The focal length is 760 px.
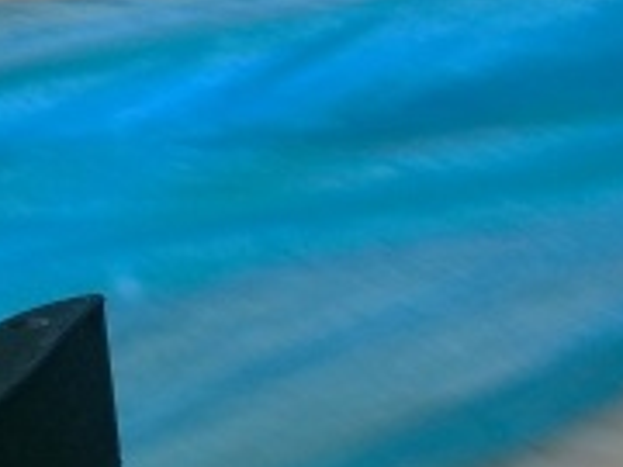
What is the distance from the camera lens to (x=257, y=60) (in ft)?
0.784

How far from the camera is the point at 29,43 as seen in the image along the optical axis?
26.0 cm

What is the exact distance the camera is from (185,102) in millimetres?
232

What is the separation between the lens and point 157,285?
0.191 m

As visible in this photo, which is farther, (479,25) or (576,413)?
(479,25)

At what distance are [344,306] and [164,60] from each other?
10.8 centimetres

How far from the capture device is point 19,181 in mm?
216

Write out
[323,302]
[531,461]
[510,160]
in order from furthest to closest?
[510,160] > [323,302] > [531,461]

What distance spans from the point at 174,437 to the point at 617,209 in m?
0.128

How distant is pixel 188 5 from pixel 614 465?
20.4 centimetres

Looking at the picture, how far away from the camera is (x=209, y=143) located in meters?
0.223

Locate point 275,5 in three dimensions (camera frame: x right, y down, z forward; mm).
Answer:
(-12, -78, 265)

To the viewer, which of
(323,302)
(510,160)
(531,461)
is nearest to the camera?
(531,461)

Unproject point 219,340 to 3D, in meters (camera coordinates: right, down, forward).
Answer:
(-0.021, 0.025, 0.179)

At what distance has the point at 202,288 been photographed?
0.189m

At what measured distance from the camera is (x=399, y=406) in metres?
0.164

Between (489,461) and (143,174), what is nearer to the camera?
(489,461)

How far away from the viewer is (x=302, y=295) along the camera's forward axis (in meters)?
0.186

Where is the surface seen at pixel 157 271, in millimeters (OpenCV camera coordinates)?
(-38, 10, 193)

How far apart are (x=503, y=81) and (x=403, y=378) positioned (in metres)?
0.108

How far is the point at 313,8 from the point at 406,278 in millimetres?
117
